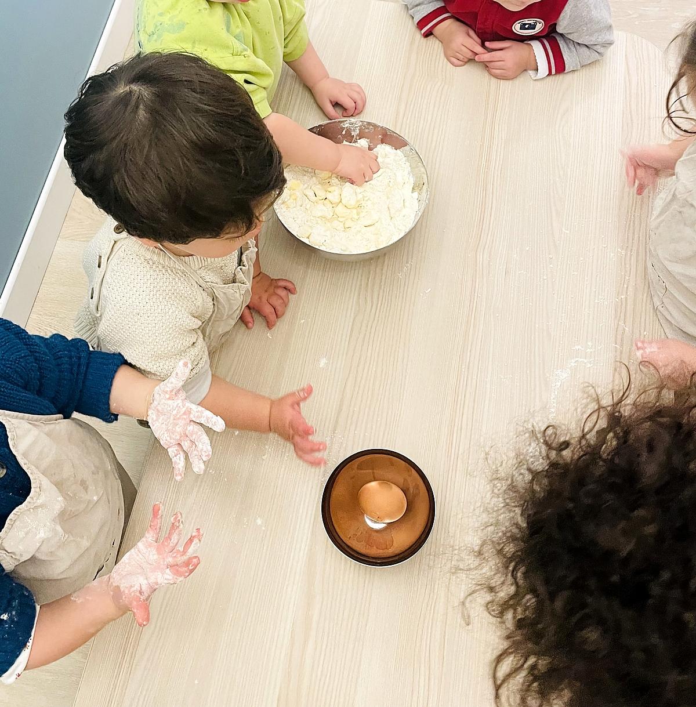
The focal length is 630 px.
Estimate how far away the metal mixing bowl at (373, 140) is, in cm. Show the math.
Edge pixels: (274, 206), (426, 205)
True size ≈ 22.9 cm
Apparent size = sqrt((426 - 274)^2 + (206 - 205)^2) = 152 px
Distance from the camera = focal length * true size / apparent size = 630 * 22.9 / 152 = 94.9 cm
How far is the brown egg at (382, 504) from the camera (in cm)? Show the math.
Edge pixels: (358, 503), (407, 503)
True size ≈ 5.5 cm
Apparent size = 407 - 358 = 49 px
Distance from the camera = focal length * true size / apparent size = 630 * 5.5 / 49 = 70.7 cm
